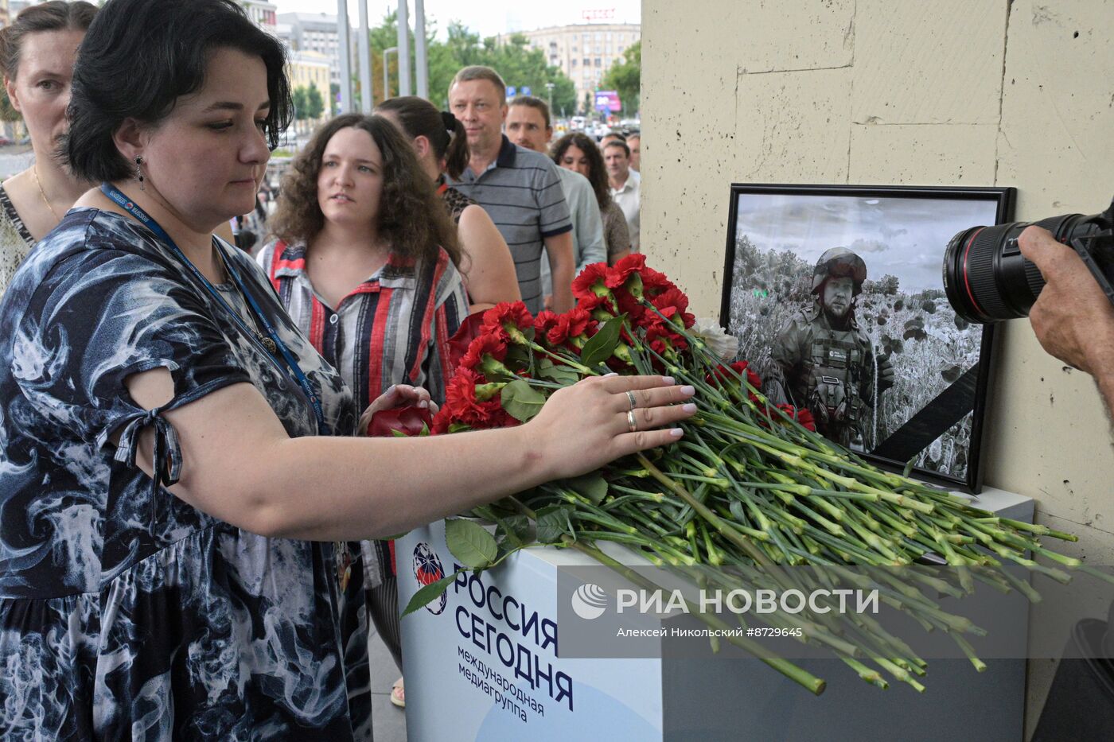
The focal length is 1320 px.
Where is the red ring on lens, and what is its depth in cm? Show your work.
Pixel: (965, 272)
Endpoints: (971, 233), (979, 313)
Size in the image = √((979 − 971)² + (313 − 233)²) = 80 px
Real size ≈ 7.5 cm
Distance from the camera = focal length × real size / size in the image = 1320 × 7.5 / 80 = 123.8 cm
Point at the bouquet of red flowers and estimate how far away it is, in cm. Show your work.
Pixel: (715, 477)
Endpoints: (453, 349), (1094, 572)
Size in the image = √((1094 − 453)² + (572 − 349)²) = 679 px
Real size ≈ 60.0 cm
Distance from the camera = focal length × real size / size in the image = 1320 × 60.0 / 679 = 116.6 cm
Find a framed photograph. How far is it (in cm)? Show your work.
Pixel: (865, 316)
Endpoints: (777, 186), (978, 489)
Size in the image = √((978 − 777)² + (489 − 186)²) = 364 px
Real size ≈ 42.4 cm
Distance from the camera = focal length × real size / size in the image = 1320 × 42.4 / 364 = 153.8 cm
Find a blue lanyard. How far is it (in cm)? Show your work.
Pixel: (220, 299)
Endpoints: (109, 183), (328, 428)
Size in the image = √((328 − 109)² + (428 − 183)²) = 329 px
Real size ≈ 29.5 cm
Distance from the camera = focal length × real size / size in the image = 1320 × 29.5 / 329 = 118.4 cm
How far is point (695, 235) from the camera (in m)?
1.894
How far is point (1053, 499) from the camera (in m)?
1.438
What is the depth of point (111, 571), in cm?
114.8
